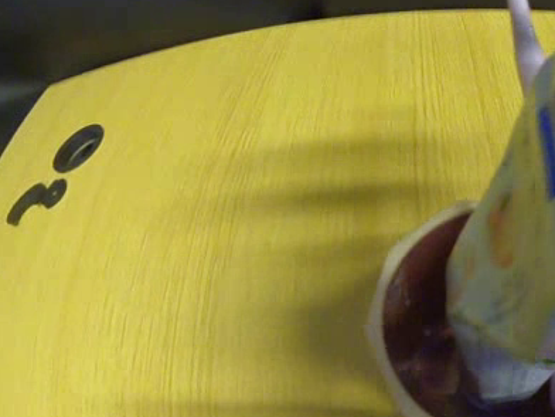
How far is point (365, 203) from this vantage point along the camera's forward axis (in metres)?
0.251

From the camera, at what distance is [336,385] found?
0.638 feet

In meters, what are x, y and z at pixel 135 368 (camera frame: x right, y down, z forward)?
(-0.089, 0.092, 0.236)

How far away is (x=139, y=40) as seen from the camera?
1.333 feet

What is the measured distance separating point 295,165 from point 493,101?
14.0cm

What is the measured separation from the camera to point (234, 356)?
0.722 feet

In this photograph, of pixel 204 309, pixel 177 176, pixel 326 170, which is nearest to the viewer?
pixel 204 309

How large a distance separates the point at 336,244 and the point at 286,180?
62 mm

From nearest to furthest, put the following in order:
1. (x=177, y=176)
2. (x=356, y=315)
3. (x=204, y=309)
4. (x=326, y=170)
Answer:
(x=356, y=315) → (x=204, y=309) → (x=326, y=170) → (x=177, y=176)

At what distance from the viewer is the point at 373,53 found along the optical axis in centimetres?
34.1

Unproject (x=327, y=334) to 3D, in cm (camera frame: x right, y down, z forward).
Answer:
(2.2, 6.7, 21.1)

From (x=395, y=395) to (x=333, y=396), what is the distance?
107 millimetres

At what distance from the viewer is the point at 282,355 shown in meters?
0.212

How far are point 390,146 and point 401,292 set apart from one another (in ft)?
0.566

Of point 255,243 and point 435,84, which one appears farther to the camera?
point 435,84

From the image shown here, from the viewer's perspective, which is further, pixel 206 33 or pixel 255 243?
pixel 206 33

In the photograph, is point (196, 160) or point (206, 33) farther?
point (206, 33)

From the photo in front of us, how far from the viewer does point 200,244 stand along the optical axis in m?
0.271

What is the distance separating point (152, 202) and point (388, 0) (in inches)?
9.85

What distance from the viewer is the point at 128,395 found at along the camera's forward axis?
0.228 m

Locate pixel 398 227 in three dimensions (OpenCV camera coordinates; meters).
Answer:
(0.064, 0.011, 0.234)

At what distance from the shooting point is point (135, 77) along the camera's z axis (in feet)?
1.424

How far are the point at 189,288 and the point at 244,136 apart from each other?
0.407 ft
